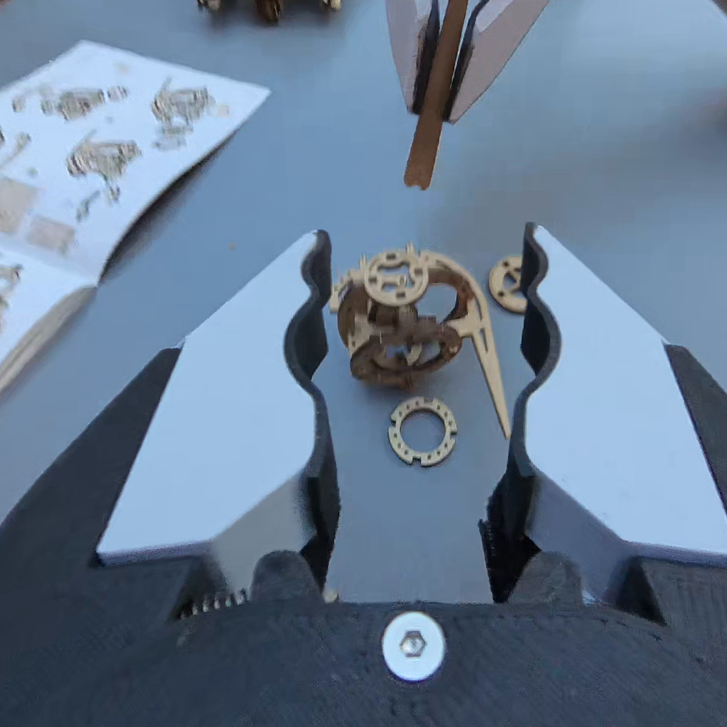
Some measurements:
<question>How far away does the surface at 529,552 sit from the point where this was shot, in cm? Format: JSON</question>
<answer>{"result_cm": 18.3}</answer>
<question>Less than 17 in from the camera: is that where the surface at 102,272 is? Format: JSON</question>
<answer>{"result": true}</answer>
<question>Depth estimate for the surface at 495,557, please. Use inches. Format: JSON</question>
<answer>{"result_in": 7.2}</answer>
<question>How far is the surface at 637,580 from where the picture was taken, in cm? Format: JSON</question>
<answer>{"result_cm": 6.2}</answer>
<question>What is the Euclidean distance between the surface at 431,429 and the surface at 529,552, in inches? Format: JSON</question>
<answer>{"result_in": 2.1}</answer>
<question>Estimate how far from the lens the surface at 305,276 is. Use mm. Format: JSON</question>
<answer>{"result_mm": 114}</answer>
